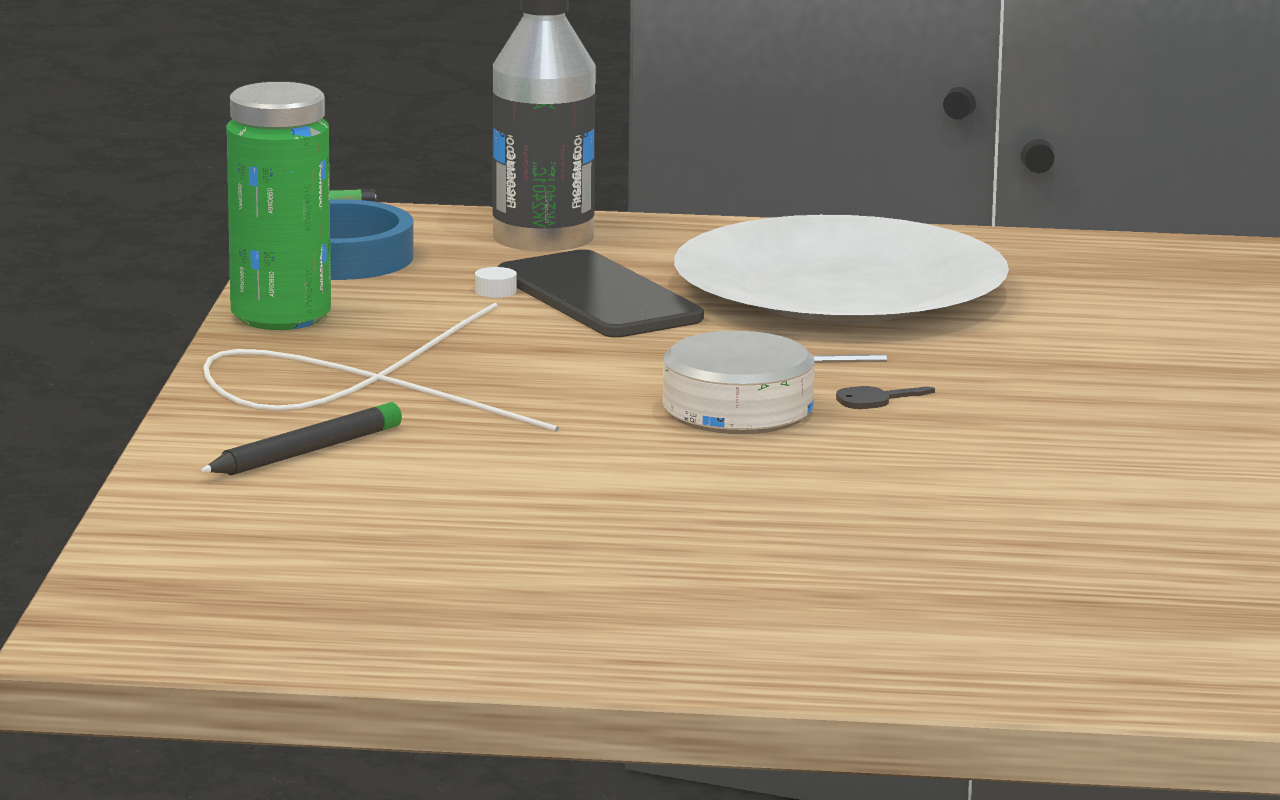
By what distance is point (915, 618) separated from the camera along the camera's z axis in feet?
6.883

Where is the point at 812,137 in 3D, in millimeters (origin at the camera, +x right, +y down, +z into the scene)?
(147, -224, 3600)

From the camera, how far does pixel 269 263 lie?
2493 millimetres

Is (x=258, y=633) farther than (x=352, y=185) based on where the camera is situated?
No

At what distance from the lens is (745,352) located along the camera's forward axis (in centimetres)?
237.5

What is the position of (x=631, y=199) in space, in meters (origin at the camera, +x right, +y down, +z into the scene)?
(-0.007, -0.175, 3.697)

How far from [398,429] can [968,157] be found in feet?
4.233

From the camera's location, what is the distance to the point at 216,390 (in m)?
2.405

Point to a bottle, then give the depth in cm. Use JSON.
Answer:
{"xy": [543, 134], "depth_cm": 264.3}

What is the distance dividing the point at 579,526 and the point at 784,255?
477 millimetres

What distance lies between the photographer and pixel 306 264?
249.9 centimetres

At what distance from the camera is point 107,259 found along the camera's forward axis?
5.312m

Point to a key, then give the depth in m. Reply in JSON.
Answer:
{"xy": [875, 396], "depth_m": 2.402}

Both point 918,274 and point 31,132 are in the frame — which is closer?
point 918,274

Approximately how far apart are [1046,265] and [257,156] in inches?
20.26

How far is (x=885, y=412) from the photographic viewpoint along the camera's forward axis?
238.7cm

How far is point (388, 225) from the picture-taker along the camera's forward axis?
8.754 ft

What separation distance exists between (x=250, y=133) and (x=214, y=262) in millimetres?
2849

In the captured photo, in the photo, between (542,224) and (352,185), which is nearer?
(542,224)
